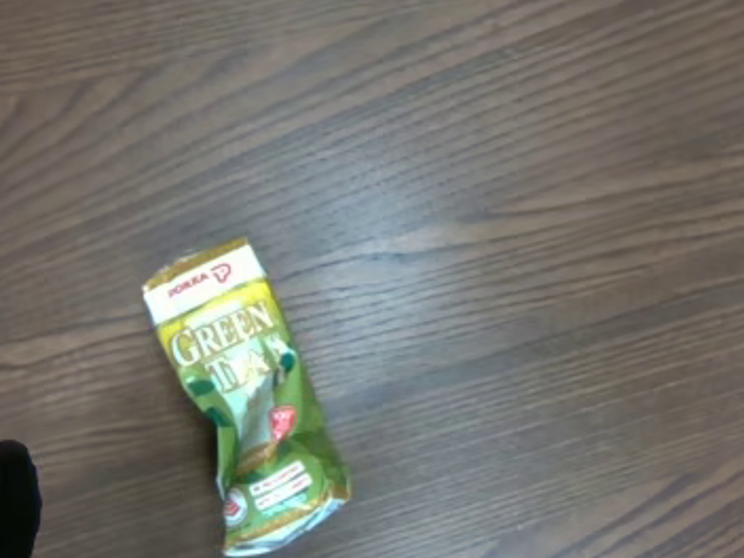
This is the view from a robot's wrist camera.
Are my fingertips within 50 cm of the green packet at <210, 301>? -> Yes.
